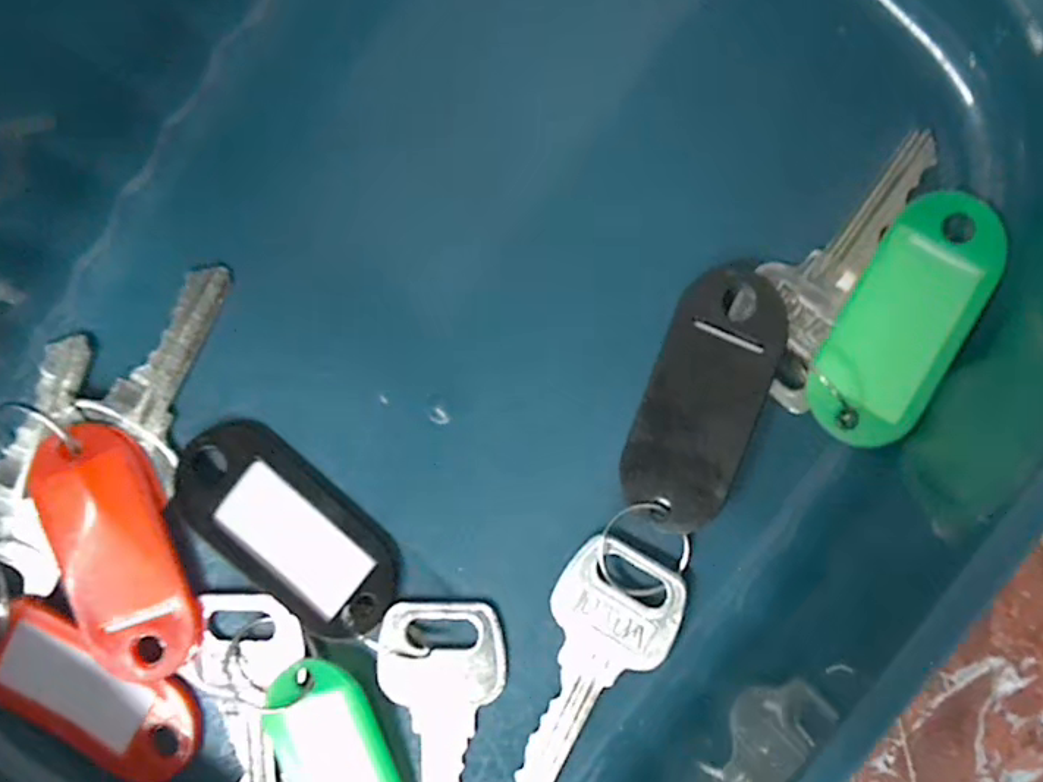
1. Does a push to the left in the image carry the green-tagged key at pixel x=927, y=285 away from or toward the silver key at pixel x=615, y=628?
toward
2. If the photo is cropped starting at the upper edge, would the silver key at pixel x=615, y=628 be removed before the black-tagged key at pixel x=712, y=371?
no
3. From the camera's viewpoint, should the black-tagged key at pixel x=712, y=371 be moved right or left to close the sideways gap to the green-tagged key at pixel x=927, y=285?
right
